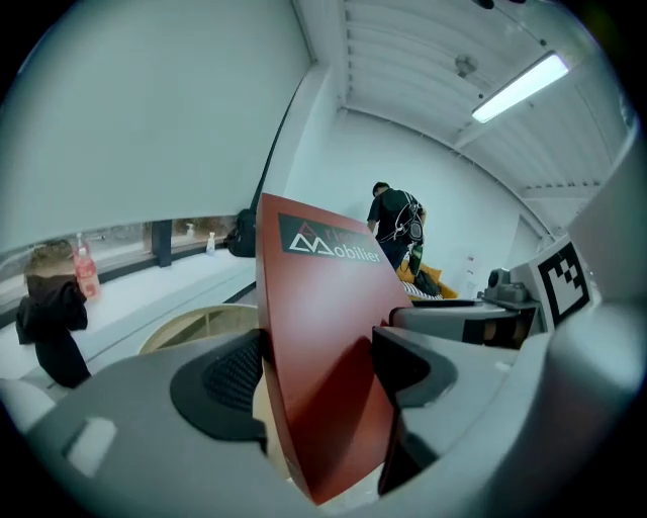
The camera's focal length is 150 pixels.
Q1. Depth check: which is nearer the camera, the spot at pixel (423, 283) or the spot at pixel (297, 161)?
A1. the spot at pixel (297, 161)

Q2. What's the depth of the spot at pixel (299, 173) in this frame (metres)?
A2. 1.57 m

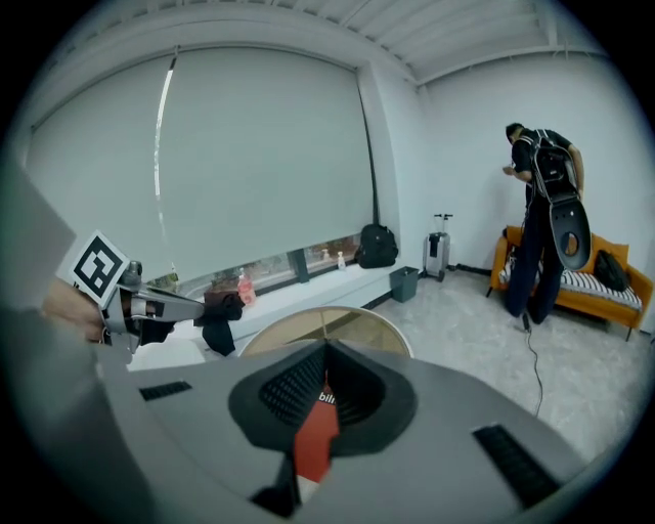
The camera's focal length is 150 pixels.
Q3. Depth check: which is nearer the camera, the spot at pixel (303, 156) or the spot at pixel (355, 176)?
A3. the spot at pixel (303, 156)

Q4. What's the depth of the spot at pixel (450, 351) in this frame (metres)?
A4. 0.78 m

